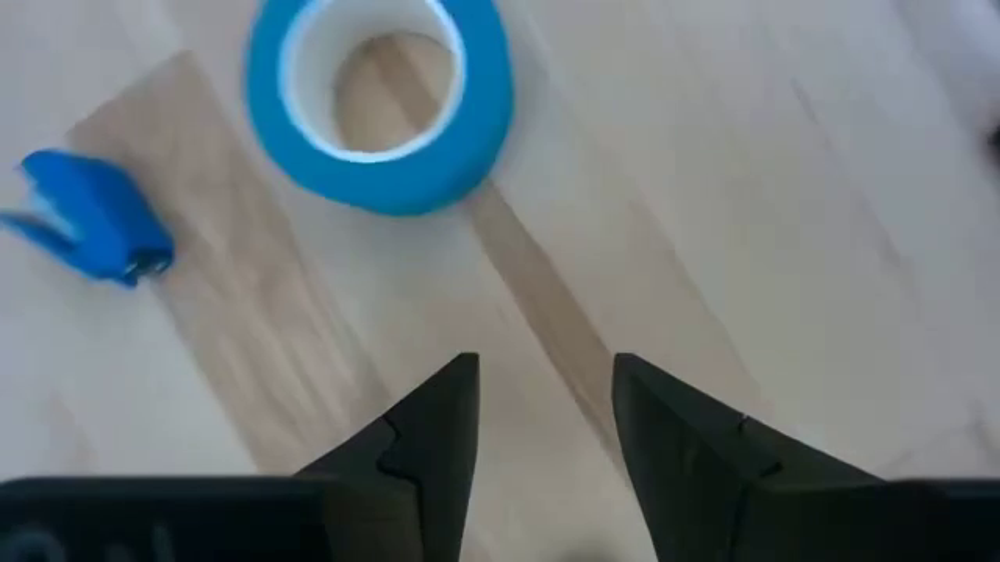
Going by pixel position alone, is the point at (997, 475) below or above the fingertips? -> below
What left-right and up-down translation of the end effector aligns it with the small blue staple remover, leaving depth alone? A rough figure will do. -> left 5 inches / up 1 inch
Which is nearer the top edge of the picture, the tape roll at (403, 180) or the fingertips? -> the tape roll at (403, 180)
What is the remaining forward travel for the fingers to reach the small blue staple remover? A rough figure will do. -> 1 inch
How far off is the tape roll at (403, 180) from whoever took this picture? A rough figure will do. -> 4 inches
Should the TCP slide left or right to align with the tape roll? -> left
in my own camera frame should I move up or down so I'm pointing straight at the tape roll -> up
